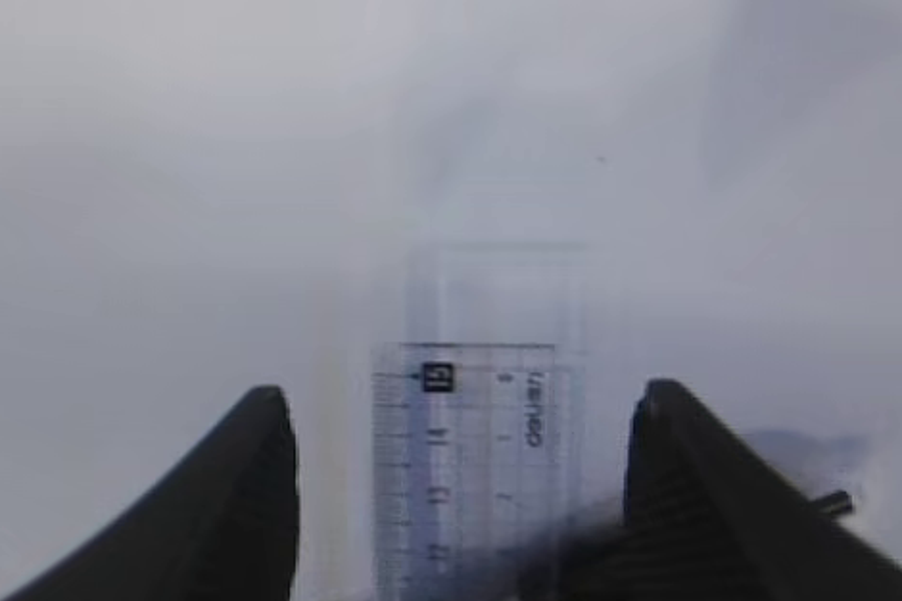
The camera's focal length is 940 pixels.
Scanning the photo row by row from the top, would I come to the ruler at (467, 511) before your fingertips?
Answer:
no
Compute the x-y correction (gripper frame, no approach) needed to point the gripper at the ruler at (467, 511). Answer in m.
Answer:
0.002 m right, 0.042 m down
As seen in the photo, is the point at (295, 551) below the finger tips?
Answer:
yes
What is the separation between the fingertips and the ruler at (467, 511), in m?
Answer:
0.051 m
